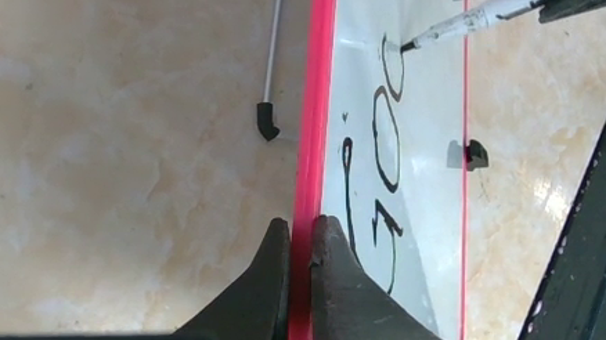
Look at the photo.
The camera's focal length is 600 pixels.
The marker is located fourteen centimetres from the end effector's fingertips.
